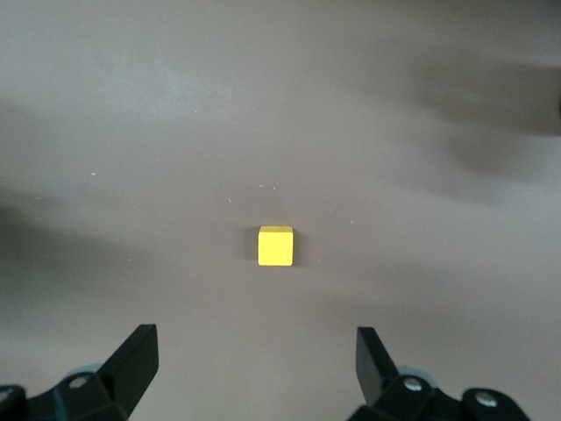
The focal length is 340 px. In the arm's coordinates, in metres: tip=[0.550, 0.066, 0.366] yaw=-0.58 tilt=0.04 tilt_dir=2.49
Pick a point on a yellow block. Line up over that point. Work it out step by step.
Yellow block: pixel (275, 246)
Going straight down, the gripper lands at: (283, 223)
Offset right in the image ≈ -0.010 m
Offset up in the image ≈ -0.025 m
Image right, in the arm's axes = (cos(yaw), sin(yaw)) = (cos(-0.58), sin(-0.58)) = (0.836, -0.548)
Image up, in the arm's axes = (-sin(yaw), cos(yaw)) = (0.548, 0.836)
Move = offset right × image right + offset up × image up = -0.010 × (0.836, -0.548) + (-0.025) × (0.548, 0.836) = (-0.022, -0.015) m
New position = tip + move = (0.550, 0.066) + (-0.022, -0.015) = (0.528, 0.051) m
Length of the move = √((-0.022)² + (-0.015)²) = 0.027 m
Lined up before moving (within 0.02 m)? 0.027 ≥ 0.02, so no
